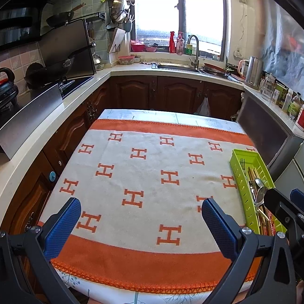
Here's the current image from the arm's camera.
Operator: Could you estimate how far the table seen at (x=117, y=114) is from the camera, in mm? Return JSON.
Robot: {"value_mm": 609}
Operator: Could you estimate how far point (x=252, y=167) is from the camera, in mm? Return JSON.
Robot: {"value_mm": 408}
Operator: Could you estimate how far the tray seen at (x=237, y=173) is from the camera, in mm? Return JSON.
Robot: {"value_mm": 359}
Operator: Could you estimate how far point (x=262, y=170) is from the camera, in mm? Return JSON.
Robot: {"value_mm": 361}
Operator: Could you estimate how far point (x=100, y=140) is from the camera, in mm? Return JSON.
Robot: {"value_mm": 469}
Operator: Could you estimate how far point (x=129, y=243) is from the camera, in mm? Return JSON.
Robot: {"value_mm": 240}
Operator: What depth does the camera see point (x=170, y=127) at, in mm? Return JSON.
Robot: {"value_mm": 539}
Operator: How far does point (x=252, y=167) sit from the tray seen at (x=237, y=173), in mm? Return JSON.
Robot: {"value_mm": 110}
